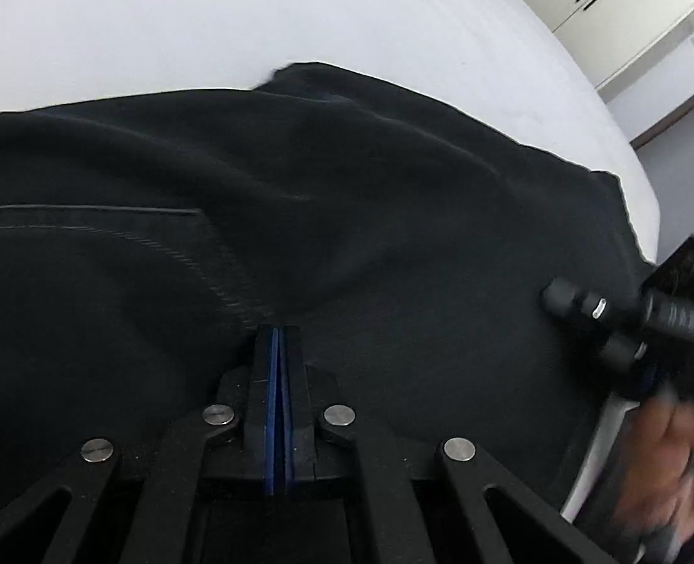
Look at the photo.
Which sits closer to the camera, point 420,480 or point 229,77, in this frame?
Point 420,480
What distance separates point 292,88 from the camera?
15.8cm
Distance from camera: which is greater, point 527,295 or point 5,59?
Point 527,295
